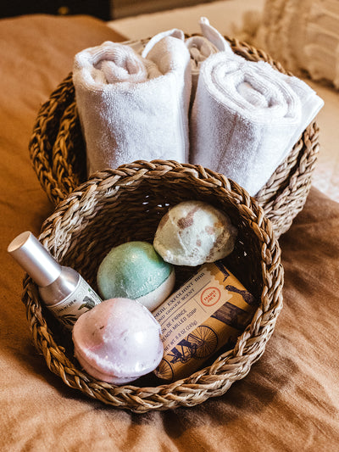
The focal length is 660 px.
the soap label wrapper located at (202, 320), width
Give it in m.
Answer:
The soap label wrapper located at (202, 320): about 0.062 meters.
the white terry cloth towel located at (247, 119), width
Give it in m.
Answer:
The white terry cloth towel located at (247, 119): about 0.095 meters.
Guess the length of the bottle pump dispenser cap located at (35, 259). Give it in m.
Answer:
Estimated 0.042 meters.
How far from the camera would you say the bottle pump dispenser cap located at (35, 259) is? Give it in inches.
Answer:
18.9 inches from the camera.
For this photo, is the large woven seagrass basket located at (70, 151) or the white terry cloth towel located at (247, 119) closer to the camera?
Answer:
It looks like the white terry cloth towel is nearer.
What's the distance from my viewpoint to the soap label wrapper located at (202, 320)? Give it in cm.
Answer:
51.7 centimeters or so.
